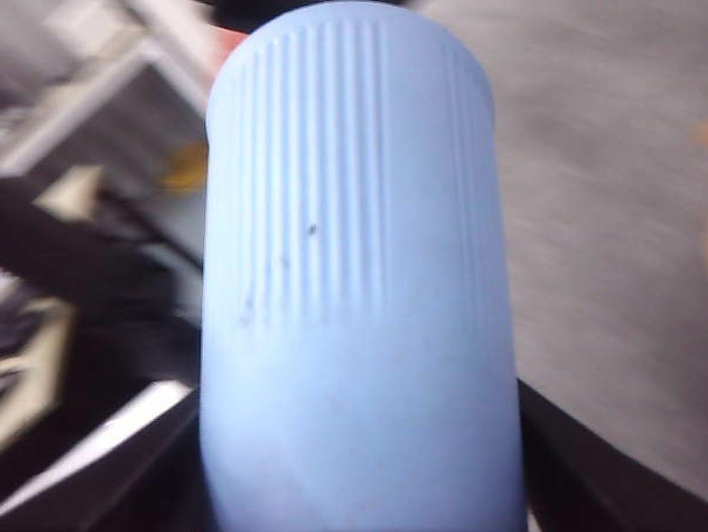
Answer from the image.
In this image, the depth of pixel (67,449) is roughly 69.7 cm.
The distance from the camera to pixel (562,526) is 8.0 cm.
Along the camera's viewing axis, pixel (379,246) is 7.8 cm out.
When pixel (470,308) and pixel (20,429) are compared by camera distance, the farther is pixel (20,429).
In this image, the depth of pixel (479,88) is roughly 10.0 cm.
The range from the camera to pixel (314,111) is 8.4 cm.
